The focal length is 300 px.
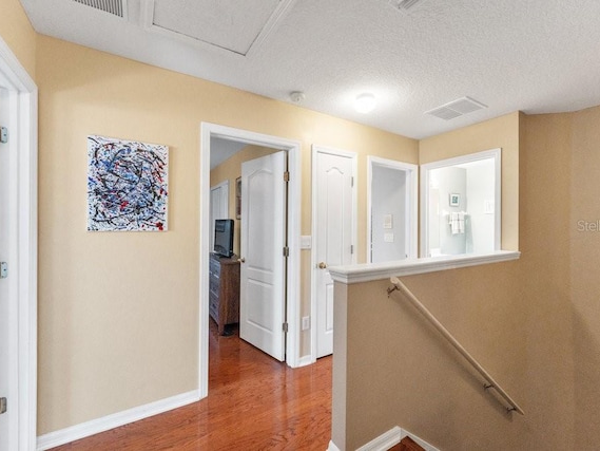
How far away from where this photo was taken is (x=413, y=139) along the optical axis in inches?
145

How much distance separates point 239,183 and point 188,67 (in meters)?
2.13

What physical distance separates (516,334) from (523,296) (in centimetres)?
37

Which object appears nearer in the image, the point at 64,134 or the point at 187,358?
the point at 64,134

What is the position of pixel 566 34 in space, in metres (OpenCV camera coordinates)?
(1.48, -1.06, 1.66)

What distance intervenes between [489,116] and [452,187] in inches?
72.0

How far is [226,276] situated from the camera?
367 centimetres

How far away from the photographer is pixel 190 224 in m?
2.18

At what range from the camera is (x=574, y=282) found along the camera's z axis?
280 cm

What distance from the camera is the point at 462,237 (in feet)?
15.4

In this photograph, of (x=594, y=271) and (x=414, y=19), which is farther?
(x=594, y=271)

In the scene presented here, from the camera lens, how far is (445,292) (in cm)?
205

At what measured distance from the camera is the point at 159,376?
2055mm

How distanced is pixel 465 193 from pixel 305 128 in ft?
10.8

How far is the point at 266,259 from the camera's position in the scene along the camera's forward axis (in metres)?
3.00

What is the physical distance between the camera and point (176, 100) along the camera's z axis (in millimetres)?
2131

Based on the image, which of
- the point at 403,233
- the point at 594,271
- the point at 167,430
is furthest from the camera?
the point at 403,233

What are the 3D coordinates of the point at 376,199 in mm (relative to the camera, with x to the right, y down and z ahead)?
(1079, -367, 4198)

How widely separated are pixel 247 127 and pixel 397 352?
195cm

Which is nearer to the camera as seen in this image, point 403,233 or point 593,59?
point 593,59

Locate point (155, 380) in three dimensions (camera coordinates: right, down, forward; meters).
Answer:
(-0.97, 1.04, 2.04)

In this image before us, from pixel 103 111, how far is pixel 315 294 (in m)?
2.16

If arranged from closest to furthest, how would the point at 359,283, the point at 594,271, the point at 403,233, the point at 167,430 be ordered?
the point at 359,283
the point at 167,430
the point at 594,271
the point at 403,233
